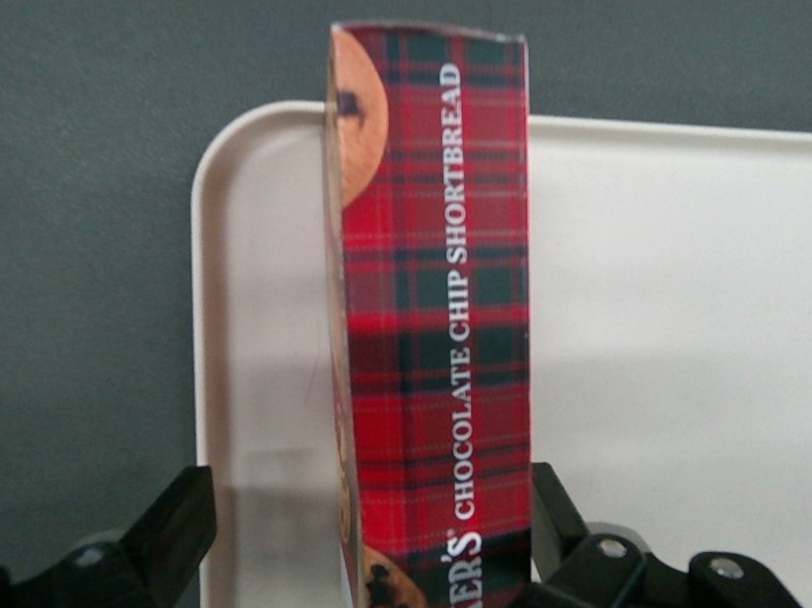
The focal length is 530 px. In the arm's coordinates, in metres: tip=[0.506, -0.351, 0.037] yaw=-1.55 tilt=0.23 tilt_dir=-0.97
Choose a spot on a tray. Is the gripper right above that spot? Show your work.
Tray: pixel (683, 241)
Spot straight below the gripper: (364, 466)
Gap right in the picture ≈ 0.138 m
Gap up in the picture ≈ 0.071 m
Picture right, in the arm's axes = (cos(yaw), sin(yaw)) = (cos(-1.55), sin(-1.55)) = (0.021, -1.000)
Picture up, in the arm's axes = (-sin(yaw), cos(yaw)) = (1.000, 0.021)
Move = gap right * picture right + gap up * picture up = 0.138 * (0.021, -1.000) + 0.071 * (1.000, 0.021) = (0.074, -0.137) m
Target = tip + move = (0.506, -0.351) + (0.074, -0.137) = (0.580, -0.488) m
Length of the move = sqrt(0.074^2 + (-0.137)^2) = 0.156 m
Lined up (within 0.02 m)? 0.156 >= 0.02, so no
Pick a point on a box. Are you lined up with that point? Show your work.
Box: pixel (425, 192)
Spot straight below the gripper: (364, 466)
Gap right in the picture ≈ 0.007 m
Gap up in the picture ≈ 0.076 m
Picture right, in the arm's axes = (cos(yaw), sin(yaw)) = (cos(-1.55), sin(-1.55)) = (0.021, -1.000)
Picture up, in the arm's axes = (-sin(yaw), cos(yaw)) = (1.000, 0.021)
Move = gap right * picture right + gap up * picture up = 0.007 * (0.021, -1.000) + 0.076 * (1.000, 0.021) = (0.076, -0.005) m
Target = tip + move = (0.506, -0.351) + (0.076, -0.005) = (0.582, -0.356) m
Length of the move = sqrt(0.076^2 + (-0.005)^2) = 0.076 m
Lined up (within 0.02 m)? 0.076 >= 0.02, so no
